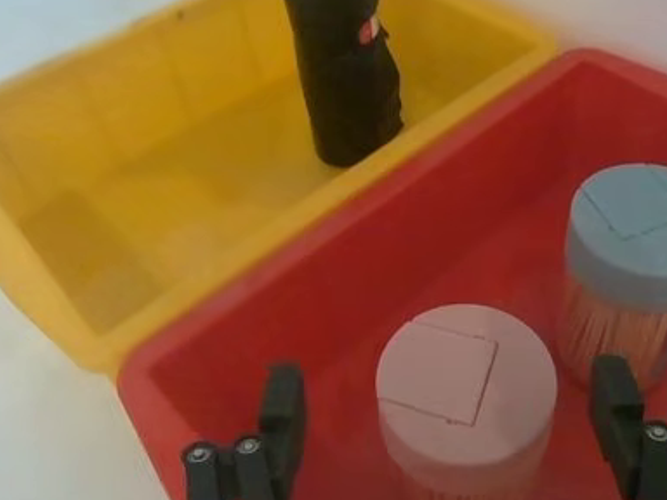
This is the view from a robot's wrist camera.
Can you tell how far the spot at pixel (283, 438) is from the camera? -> 158 mm
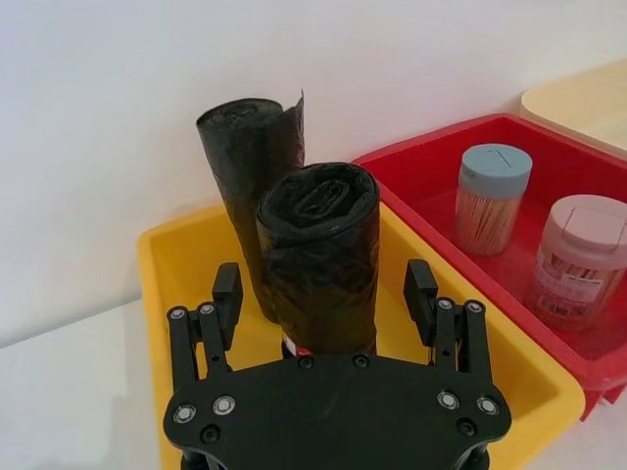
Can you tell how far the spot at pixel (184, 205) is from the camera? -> 317 mm
